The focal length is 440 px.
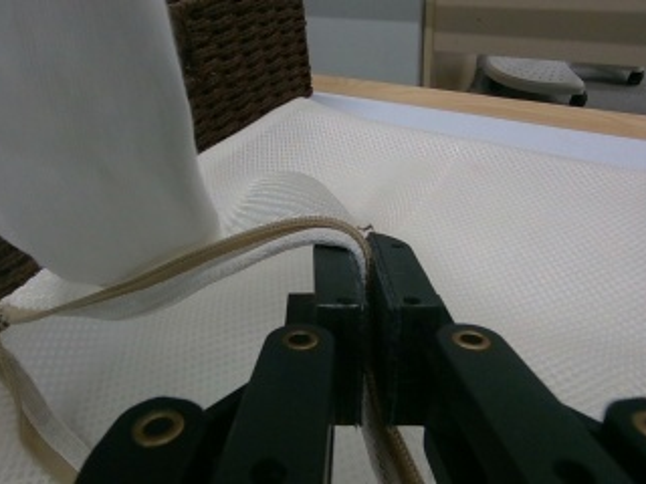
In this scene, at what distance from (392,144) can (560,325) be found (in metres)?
0.195

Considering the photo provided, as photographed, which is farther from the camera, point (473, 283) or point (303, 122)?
point (303, 122)

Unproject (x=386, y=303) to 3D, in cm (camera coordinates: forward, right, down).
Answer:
(7.9, 1.1, 1.1)

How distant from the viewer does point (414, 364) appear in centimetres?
7.7

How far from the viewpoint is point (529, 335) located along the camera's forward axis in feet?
0.658

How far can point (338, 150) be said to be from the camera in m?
0.352

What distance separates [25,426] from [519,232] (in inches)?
10.33

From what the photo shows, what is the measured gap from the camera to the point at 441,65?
1.445m

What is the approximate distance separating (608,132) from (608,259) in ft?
0.553

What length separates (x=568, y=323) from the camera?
0.204m

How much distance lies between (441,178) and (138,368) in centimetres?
22.3

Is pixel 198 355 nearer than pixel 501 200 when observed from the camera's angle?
Yes

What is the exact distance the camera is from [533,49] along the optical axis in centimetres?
122.4

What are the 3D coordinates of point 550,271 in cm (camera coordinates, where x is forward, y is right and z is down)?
(23.0, 11.9, 1.5)

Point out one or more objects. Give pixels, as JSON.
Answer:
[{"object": "blurred white cloth", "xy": [45, 132]}]

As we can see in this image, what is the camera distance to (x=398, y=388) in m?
0.078

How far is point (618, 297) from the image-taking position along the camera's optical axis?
0.212 meters
